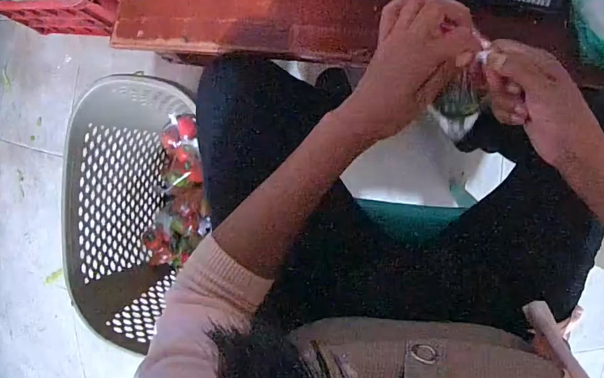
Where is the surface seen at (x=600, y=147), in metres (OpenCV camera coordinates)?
(0.230, -0.025, 0.260)

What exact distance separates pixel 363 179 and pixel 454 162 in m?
0.216

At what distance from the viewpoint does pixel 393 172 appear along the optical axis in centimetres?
94.2

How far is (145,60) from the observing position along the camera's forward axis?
1.011 meters

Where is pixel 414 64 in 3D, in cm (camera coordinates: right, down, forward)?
(9.2, -10.3, 32.2)

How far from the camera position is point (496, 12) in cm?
47.4

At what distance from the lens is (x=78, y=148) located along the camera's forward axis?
2.187ft

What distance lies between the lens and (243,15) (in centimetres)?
55.1

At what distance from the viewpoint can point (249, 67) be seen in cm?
55.4

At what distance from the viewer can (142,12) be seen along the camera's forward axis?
578mm

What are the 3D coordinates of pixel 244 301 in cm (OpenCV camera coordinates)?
(-5.7, 10.4, 37.2)

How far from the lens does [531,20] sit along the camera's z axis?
466 millimetres

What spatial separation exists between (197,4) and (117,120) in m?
0.314

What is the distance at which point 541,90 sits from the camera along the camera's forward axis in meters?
0.275
